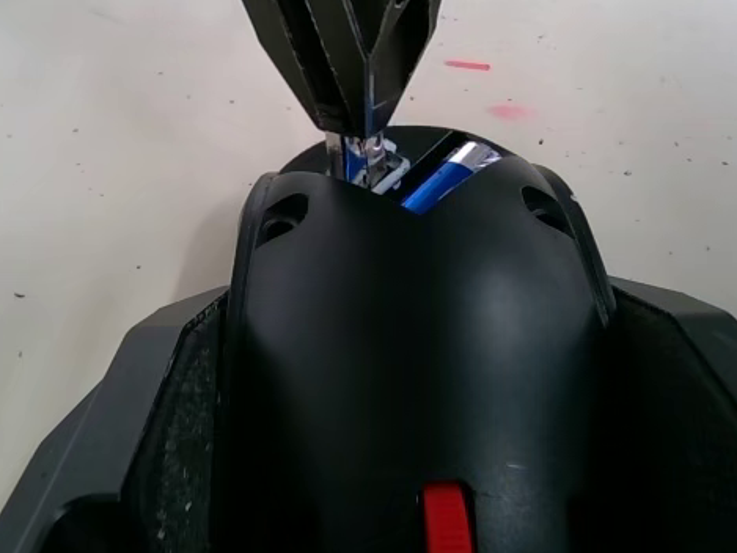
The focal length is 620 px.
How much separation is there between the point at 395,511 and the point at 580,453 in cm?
2.4

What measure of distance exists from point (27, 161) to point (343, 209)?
0.281 feet

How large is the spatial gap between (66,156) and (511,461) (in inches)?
4.51

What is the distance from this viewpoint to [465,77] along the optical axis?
6.06 inches

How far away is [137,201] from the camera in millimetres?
127

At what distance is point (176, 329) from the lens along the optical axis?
0.074 m

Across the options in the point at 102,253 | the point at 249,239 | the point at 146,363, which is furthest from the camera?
the point at 102,253

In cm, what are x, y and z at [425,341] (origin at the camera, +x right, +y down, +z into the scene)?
(0.7, 0.8, 8.0)

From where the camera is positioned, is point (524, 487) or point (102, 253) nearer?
point (524, 487)

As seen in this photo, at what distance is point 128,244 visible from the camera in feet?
0.395

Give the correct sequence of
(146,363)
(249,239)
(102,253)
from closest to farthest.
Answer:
1. (146,363)
2. (249,239)
3. (102,253)

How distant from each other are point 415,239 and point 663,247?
6.3cm

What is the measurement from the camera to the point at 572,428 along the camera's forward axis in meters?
0.077

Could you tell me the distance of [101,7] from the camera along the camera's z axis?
171 mm

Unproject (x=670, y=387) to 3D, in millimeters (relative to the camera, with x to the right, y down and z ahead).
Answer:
(36, 13, 74)

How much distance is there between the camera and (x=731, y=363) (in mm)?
67

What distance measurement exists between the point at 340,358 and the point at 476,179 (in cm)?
3.8

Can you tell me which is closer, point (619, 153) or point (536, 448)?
point (536, 448)

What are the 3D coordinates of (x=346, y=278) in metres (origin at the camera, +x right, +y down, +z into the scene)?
(-0.003, 0.000, 0.085)

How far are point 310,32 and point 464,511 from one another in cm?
6.2

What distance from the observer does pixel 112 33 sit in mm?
162

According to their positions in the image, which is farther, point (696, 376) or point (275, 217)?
point (275, 217)

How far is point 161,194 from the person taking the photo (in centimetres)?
12.9
